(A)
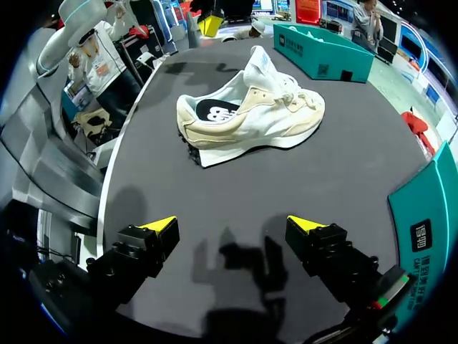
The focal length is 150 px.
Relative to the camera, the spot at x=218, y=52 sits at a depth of 613 millimeters.
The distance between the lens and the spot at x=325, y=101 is 321 millimeters.
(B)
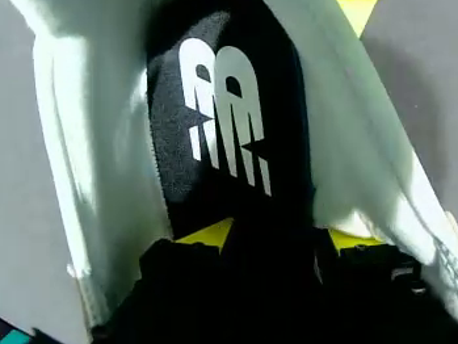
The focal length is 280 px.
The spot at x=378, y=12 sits 111 millimeters from the camera.
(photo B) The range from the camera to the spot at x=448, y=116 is 116 millimeters.
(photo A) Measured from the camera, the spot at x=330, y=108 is 305 millimeters away.
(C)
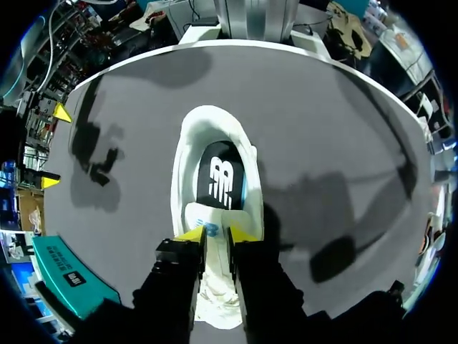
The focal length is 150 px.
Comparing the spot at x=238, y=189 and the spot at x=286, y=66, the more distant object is the spot at x=286, y=66.
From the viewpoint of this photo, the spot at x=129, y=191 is 236 millimeters away.
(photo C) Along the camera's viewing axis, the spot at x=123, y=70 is 311 millimeters out.
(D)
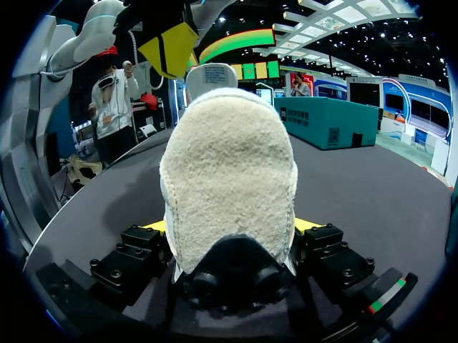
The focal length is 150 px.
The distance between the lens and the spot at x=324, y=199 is 172 millimeters.
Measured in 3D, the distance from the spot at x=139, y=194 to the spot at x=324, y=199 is 281 millimeters.
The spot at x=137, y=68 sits 3475 millimeters from the camera.
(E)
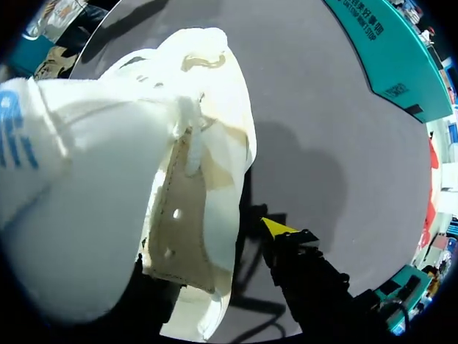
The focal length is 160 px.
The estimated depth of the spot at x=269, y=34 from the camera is 150 millimeters.
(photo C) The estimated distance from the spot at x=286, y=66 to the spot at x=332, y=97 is 114 millimeters.
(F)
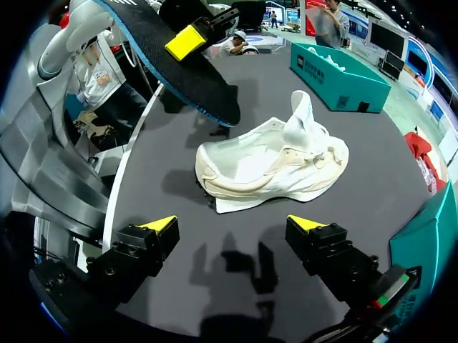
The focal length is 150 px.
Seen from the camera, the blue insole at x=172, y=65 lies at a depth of 97 millimeters.
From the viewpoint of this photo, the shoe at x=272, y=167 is 184 millimeters away.
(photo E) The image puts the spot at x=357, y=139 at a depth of 148 millimeters.
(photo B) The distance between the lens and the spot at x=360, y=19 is 69 millimeters.
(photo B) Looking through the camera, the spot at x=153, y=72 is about 106 millimeters away.
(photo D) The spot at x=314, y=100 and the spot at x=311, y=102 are 19 millimeters apart.
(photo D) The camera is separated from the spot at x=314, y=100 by 341 millimeters.
